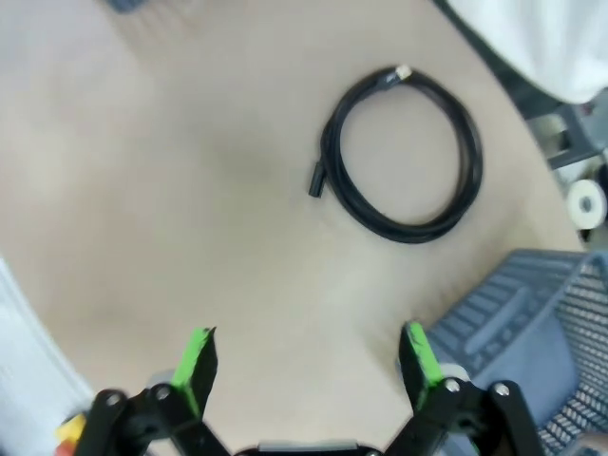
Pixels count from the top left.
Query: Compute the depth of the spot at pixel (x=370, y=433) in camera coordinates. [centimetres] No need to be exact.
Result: Estimated at 35 centimetres.
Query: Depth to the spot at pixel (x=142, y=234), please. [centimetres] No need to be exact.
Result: About 32 centimetres.
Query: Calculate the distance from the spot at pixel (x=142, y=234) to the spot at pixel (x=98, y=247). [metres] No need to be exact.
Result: It's about 0.06 metres.
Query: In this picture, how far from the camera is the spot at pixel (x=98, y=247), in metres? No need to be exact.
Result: The camera is 0.32 metres from the spot at pixel (x=98, y=247).
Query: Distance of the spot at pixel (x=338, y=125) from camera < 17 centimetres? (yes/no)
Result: no
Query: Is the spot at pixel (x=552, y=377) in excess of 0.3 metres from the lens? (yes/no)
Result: yes
